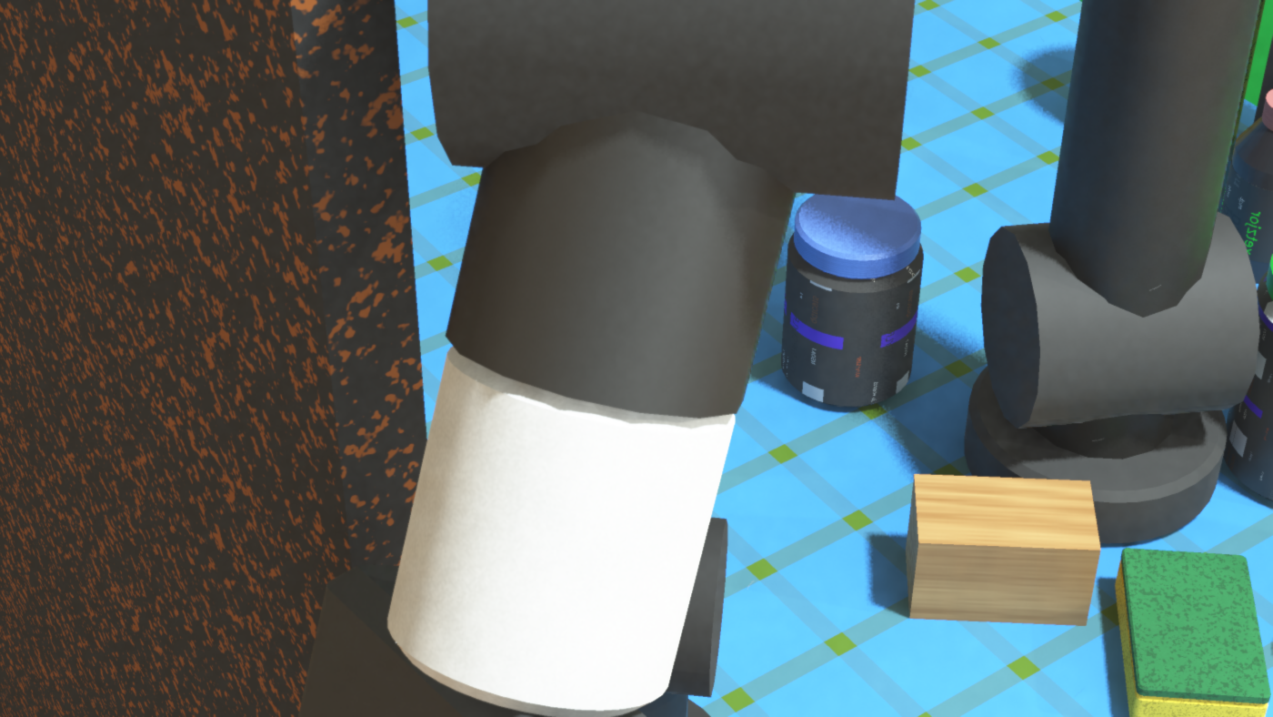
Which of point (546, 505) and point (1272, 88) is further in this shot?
point (1272, 88)

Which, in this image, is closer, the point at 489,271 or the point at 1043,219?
the point at 489,271

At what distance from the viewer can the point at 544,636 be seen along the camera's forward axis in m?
0.37

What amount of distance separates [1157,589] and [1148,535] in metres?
0.06

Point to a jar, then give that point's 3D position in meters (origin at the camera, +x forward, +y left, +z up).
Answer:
(851, 298), at (1.099, -0.108, 0.030)

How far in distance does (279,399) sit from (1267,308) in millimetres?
698

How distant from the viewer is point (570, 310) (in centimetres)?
35.9

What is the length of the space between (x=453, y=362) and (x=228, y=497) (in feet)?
0.52

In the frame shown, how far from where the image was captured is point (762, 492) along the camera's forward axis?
43.35 inches

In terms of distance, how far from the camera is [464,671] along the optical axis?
374mm

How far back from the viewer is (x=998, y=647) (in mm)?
1020

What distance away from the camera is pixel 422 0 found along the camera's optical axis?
1.47m

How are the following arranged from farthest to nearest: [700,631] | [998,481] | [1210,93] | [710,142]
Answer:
[998,481]
[1210,93]
[700,631]
[710,142]

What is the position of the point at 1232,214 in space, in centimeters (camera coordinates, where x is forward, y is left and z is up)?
(122.4, -33.2, 8.0)

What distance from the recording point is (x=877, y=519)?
1.09 metres

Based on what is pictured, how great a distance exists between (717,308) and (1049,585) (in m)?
0.69

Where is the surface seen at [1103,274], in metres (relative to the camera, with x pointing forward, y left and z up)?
(1.005, -0.213, 0.038)

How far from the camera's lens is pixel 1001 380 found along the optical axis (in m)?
1.08
